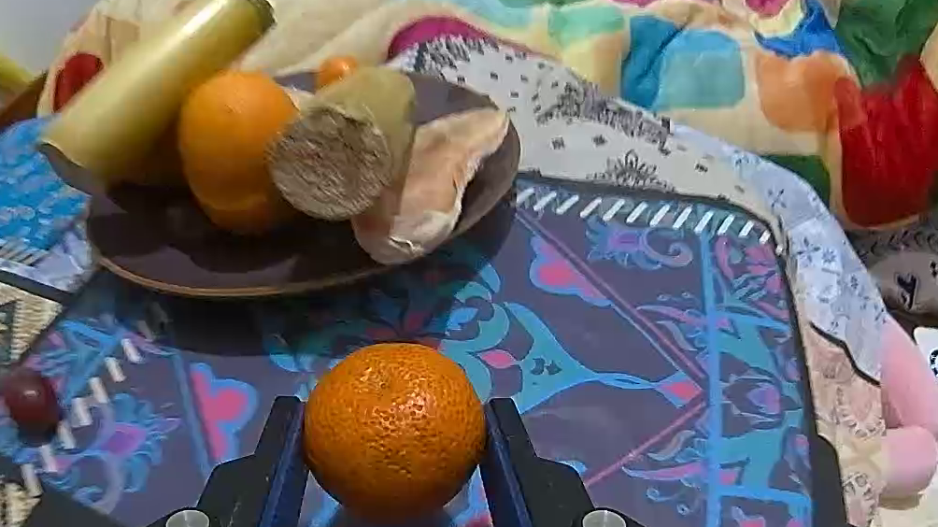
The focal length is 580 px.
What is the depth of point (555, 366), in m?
0.176
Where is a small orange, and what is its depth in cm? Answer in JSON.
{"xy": [393, 432], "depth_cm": 10.3}
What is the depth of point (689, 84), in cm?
43.5
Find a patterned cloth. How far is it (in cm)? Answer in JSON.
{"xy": [637, 311], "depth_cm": 18.8}
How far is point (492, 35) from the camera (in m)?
0.440
